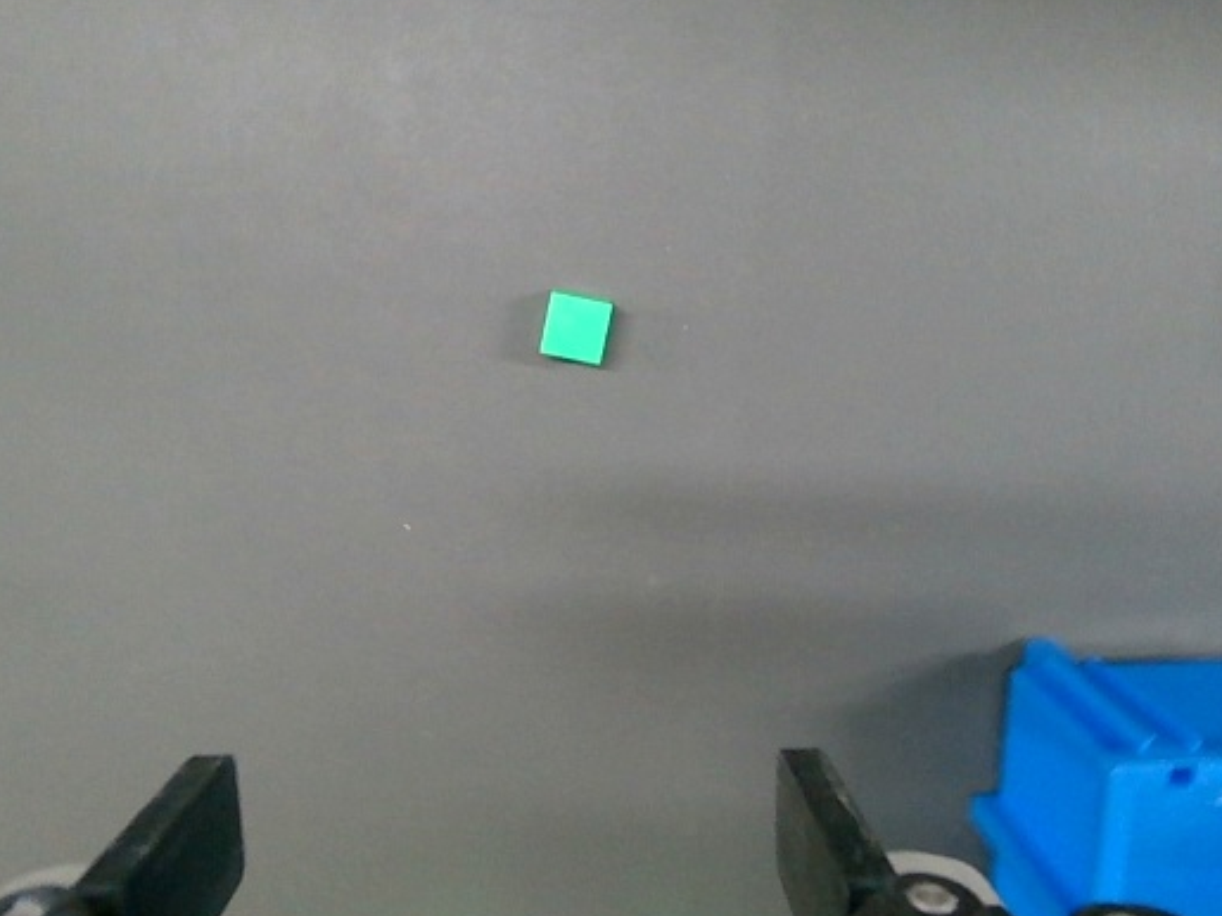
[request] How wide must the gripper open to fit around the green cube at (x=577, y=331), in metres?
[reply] Approximately 0.037 m.
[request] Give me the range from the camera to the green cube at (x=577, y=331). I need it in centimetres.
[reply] The green cube at (x=577, y=331) sits about 52.1 cm away.
